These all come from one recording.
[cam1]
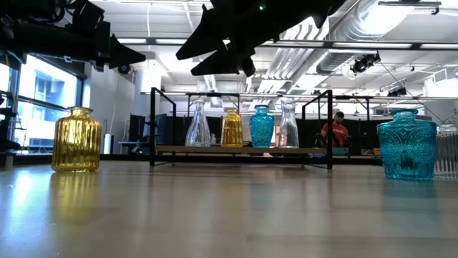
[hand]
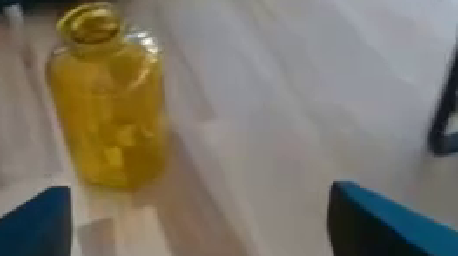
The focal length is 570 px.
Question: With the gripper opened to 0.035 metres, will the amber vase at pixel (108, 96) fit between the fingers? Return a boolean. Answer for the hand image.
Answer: false

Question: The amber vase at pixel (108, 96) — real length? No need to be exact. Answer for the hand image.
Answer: 0.11 metres

